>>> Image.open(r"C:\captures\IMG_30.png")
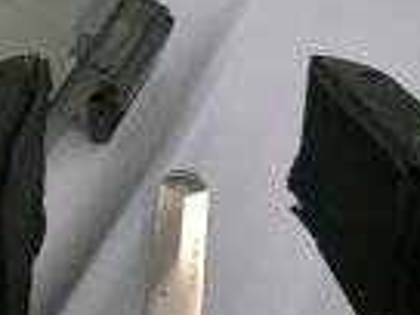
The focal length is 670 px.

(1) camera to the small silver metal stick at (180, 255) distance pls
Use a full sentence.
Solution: The small silver metal stick at (180, 255) sits 155 millimetres from the camera.
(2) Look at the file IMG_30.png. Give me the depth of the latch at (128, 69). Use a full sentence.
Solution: Looking through the camera, the latch at (128, 69) is about 134 millimetres away.
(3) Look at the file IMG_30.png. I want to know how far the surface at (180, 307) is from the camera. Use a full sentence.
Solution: The distance between the lens and the surface at (180, 307) is 151 millimetres.
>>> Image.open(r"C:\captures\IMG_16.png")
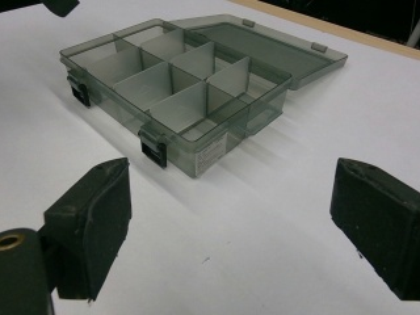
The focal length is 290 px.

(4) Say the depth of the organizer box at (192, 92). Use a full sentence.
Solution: Along the camera's viewing axis, the organizer box at (192, 92) is 242 millimetres out.
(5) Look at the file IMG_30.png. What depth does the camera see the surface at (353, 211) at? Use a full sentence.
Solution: As far as I can tell, the surface at (353, 211) is 75 millimetres from the camera.
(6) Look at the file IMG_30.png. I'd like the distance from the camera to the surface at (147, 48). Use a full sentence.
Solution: From the lens, the surface at (147, 48) is about 136 millimetres away.
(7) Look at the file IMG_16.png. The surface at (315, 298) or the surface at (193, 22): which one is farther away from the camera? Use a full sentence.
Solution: Between the surface at (315, 298) and the surface at (193, 22), the one lying at greater depth is the surface at (193, 22).
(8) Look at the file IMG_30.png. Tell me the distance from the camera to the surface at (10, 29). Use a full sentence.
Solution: The surface at (10, 29) appears at a camera distance of 130 millimetres.
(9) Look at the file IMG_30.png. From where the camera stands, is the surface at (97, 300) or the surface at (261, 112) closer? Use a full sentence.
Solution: Comparing the surface at (97, 300) and the surface at (261, 112), the smaller distance from the camera belongs to the surface at (97, 300).
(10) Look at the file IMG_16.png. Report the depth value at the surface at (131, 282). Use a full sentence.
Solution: Seen from the camera, the surface at (131, 282) lies at a depth of 167 millimetres.
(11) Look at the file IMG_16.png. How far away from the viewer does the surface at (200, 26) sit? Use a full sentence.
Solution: Relative to the camera, the surface at (200, 26) sits at a depth of 407 millimetres.
